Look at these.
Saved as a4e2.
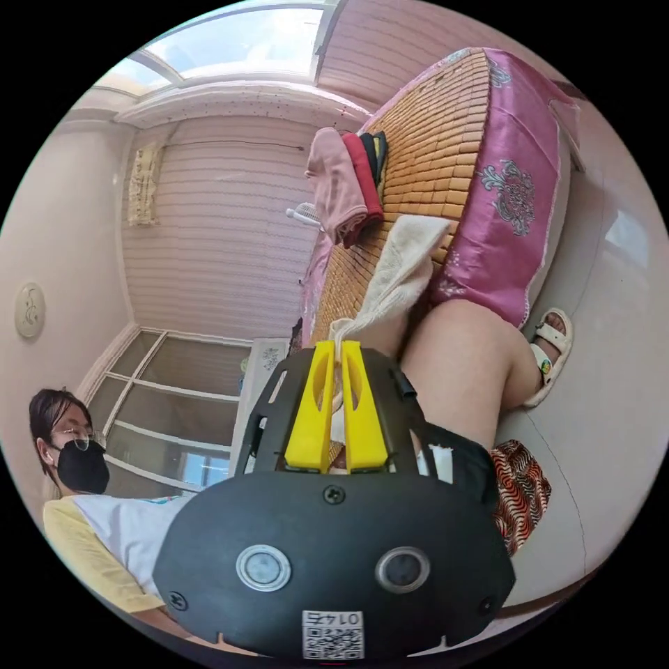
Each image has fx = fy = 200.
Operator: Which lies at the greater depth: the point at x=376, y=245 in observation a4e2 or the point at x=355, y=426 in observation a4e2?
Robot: The point at x=376, y=245 in observation a4e2
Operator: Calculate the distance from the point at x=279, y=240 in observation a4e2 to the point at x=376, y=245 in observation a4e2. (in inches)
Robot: 68.5 inches
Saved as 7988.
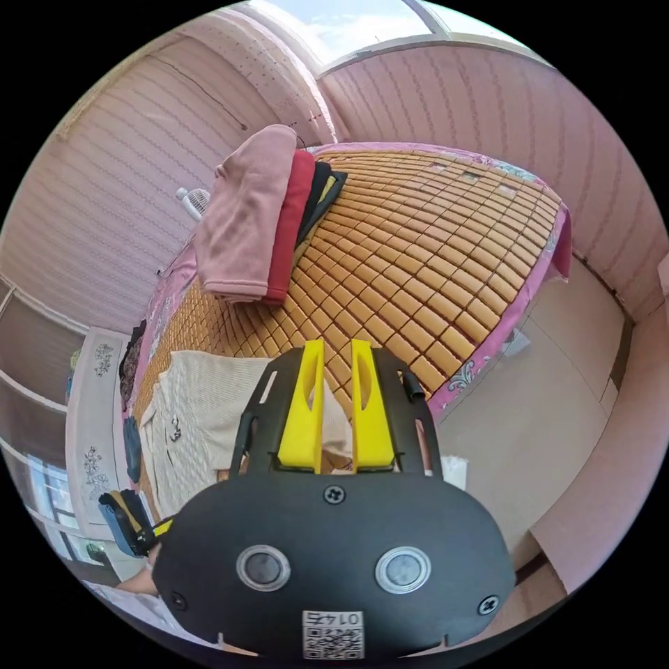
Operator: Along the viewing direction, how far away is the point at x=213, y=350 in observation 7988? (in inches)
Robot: 15.3 inches
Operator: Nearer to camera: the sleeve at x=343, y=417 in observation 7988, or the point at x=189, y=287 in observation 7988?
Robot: The sleeve at x=343, y=417 in observation 7988
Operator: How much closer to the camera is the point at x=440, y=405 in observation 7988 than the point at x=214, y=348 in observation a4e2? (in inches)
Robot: 82.6 inches
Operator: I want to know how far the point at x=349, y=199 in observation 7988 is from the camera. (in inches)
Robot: 13.2 inches
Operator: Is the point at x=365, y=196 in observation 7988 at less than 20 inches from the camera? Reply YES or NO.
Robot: YES
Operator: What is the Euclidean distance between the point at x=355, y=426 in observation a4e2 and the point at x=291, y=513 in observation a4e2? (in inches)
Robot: 1.5 inches
